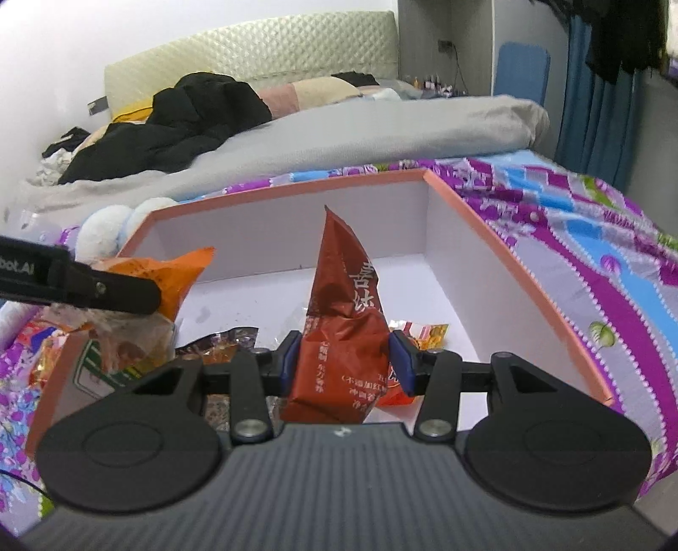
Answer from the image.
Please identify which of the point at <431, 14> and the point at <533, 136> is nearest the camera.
point at <533, 136>

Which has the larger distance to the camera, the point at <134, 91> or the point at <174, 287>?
point at <134, 91>

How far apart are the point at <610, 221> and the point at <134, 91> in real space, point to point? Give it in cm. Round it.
215

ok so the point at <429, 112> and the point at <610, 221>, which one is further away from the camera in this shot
point at <429, 112>

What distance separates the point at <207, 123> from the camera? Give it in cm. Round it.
76

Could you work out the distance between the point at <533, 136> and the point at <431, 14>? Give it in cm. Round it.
142

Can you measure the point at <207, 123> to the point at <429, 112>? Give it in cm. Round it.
61

